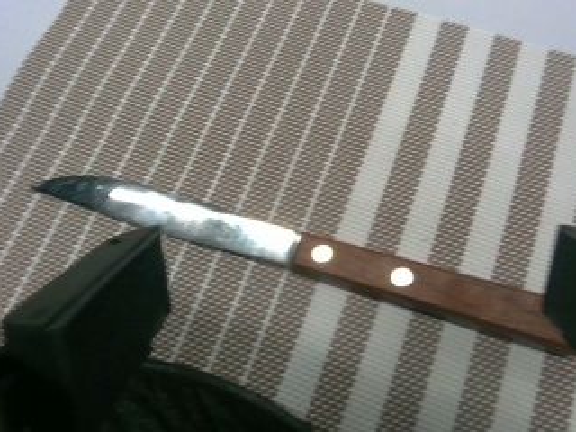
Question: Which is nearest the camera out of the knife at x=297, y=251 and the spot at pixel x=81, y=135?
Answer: The knife at x=297, y=251.

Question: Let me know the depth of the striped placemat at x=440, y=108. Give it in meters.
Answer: 0.151 m.

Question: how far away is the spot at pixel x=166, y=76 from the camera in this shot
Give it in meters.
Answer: 0.168 m.

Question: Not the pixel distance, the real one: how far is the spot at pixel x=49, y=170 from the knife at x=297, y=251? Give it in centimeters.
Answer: 10.6 cm.

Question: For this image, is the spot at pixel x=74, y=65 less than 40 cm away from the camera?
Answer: Yes.

